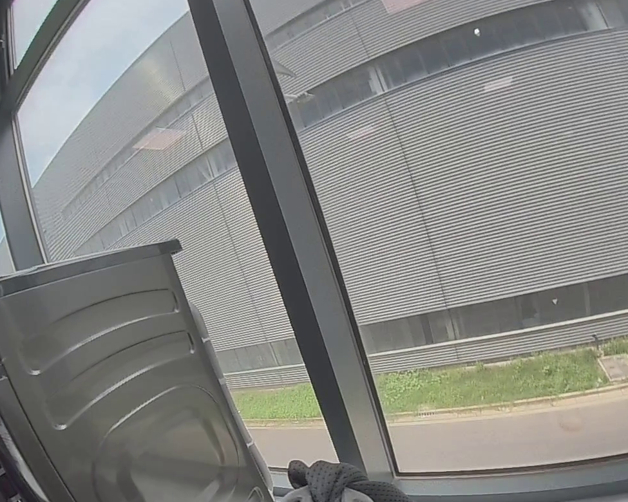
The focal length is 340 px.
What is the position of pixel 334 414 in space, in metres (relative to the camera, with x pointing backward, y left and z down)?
(-0.685, -0.046, 0.361)

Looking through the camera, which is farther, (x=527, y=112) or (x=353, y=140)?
(x=353, y=140)

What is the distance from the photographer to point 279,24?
71.0 cm

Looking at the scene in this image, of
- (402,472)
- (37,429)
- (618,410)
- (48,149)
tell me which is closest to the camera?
(37,429)

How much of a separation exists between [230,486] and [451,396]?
537 mm

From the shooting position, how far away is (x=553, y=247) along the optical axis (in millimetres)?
573

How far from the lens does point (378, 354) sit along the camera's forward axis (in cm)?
76.4

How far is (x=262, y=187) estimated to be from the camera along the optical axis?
678 mm

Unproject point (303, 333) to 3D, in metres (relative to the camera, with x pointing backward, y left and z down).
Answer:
(-0.688, 0.022, 0.173)

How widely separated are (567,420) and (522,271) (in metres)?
0.383

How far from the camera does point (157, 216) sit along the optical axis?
1013 millimetres

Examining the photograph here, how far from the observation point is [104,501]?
34.5 centimetres

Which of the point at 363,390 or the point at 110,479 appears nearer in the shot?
the point at 110,479

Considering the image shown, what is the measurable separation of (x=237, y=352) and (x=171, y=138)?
66.2 centimetres

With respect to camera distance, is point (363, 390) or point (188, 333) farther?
point (363, 390)

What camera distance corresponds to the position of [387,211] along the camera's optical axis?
2.301ft

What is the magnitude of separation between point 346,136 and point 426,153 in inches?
6.61

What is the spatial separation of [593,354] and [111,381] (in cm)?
91.9

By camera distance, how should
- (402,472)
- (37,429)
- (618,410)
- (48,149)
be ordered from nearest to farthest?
(37,429)
(618,410)
(402,472)
(48,149)

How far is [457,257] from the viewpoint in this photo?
65.6cm

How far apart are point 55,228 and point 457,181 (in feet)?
5.425

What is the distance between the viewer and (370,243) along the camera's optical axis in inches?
28.64

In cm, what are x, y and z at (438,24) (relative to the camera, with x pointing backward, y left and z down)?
(-58.6, -23.6, -45.3)
